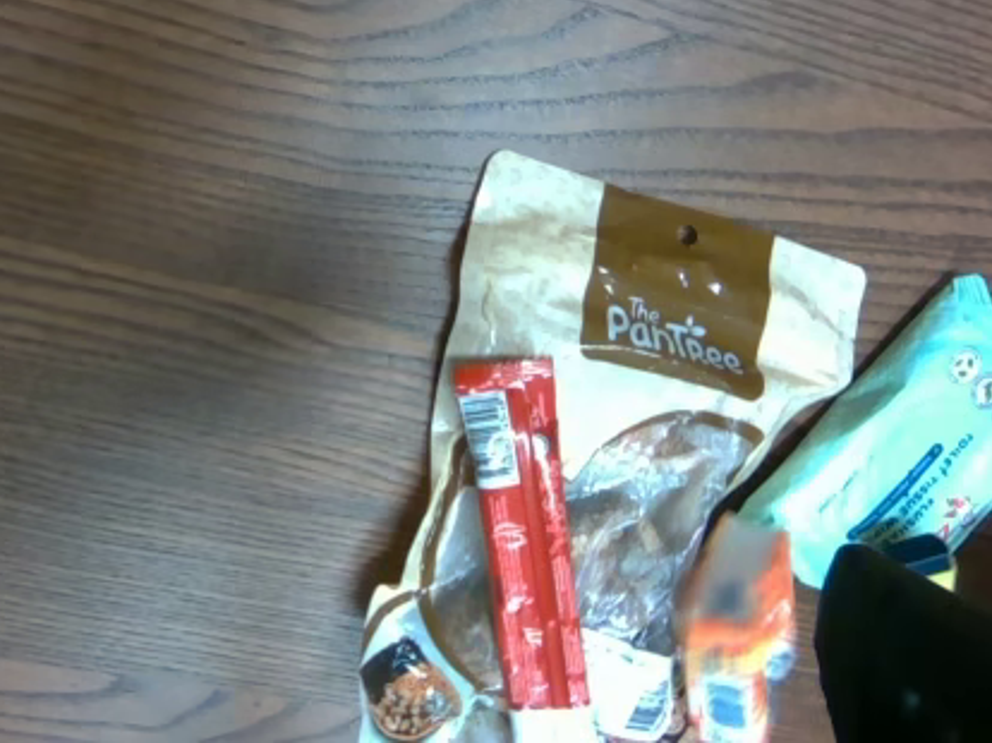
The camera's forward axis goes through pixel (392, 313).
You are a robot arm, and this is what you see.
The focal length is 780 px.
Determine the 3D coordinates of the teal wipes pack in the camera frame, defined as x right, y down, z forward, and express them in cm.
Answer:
(20.3, 4.8, 29.1)
